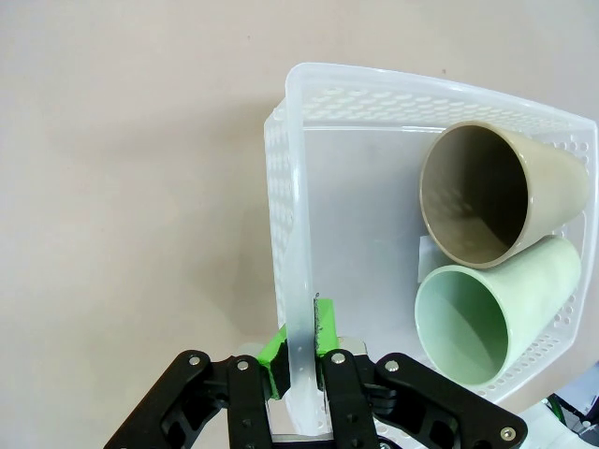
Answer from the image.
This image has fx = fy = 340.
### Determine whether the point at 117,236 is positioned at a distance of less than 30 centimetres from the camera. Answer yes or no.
yes

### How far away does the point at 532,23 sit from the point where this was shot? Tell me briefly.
About 24.6 centimetres.

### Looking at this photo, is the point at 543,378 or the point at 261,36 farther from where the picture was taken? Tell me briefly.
Farther: the point at 543,378

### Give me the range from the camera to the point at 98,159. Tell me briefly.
Depth: 20.5 centimetres.

